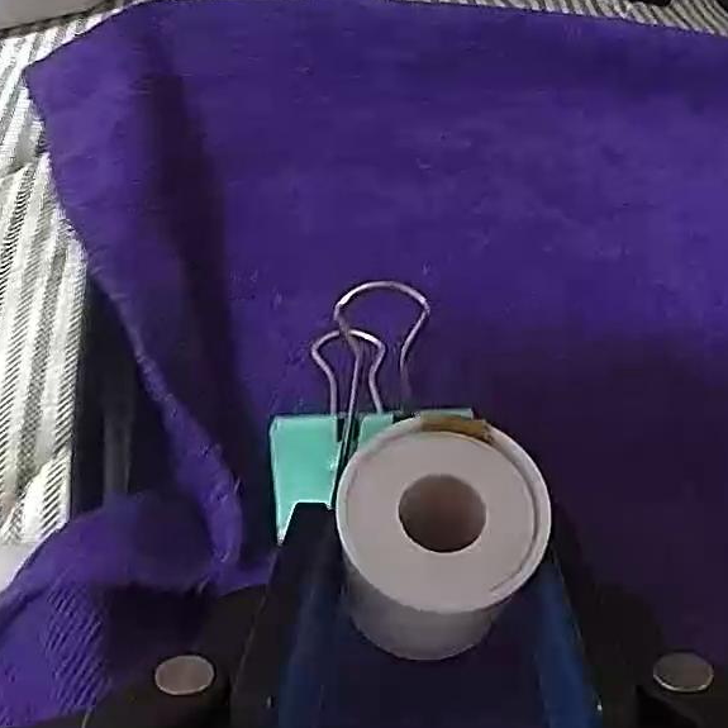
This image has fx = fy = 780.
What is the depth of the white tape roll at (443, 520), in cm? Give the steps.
Physical size ≈ 2.7 cm
Edge pixels: (342, 539), (547, 539)
Size in pixels = 547 − 342 = 205 px
Depth = focal length × physical size / size in pixels = 780 × 2.7 / 205 = 10.3 cm
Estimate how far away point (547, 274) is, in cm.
21.5
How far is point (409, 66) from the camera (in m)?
0.233
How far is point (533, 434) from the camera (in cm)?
18.3
